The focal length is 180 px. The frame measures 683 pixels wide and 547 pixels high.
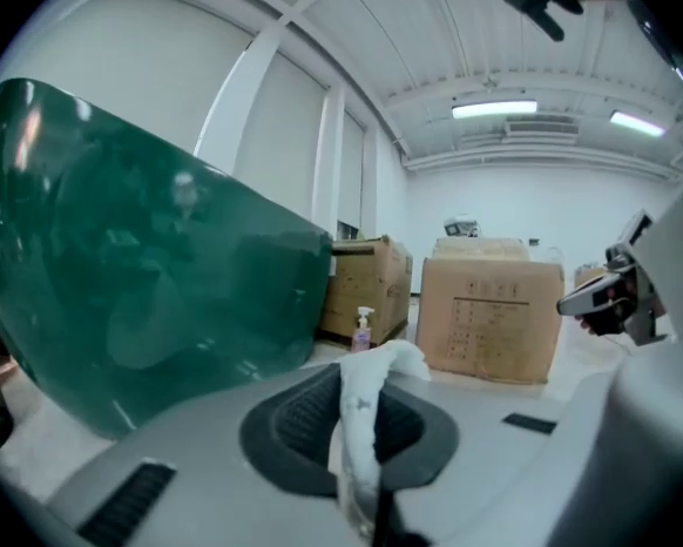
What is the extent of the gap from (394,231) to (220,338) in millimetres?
2705

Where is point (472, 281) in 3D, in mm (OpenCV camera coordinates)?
(468, 25, 545)

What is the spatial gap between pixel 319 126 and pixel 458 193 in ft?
8.377

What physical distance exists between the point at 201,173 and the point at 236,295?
246 millimetres

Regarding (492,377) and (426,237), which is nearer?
(492,377)

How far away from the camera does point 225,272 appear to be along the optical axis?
0.318 meters

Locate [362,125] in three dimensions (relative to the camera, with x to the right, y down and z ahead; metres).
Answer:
(0.296, -2.191, 2.159)

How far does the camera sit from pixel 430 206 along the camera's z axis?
2.947 metres

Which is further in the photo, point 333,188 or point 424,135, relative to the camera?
point 424,135

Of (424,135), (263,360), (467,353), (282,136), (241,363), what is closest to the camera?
(241,363)

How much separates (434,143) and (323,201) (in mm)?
2793

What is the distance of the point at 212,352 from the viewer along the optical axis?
30.6 cm

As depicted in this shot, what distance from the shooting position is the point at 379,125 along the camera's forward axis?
2181 mm

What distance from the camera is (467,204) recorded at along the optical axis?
256.1 centimetres

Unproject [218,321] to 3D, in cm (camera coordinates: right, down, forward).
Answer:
(-25.3, 9.7, 31.5)

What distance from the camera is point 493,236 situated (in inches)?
91.58

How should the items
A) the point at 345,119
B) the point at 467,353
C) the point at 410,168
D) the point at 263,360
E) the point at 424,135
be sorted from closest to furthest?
the point at 263,360, the point at 467,353, the point at 345,119, the point at 424,135, the point at 410,168

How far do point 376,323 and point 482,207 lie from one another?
10.153 feet

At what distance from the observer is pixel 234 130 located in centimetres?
80.1

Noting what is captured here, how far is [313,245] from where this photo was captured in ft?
1.844

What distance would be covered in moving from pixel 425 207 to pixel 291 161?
2.616m

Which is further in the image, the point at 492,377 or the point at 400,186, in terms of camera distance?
the point at 400,186

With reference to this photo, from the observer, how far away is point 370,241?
0.768m
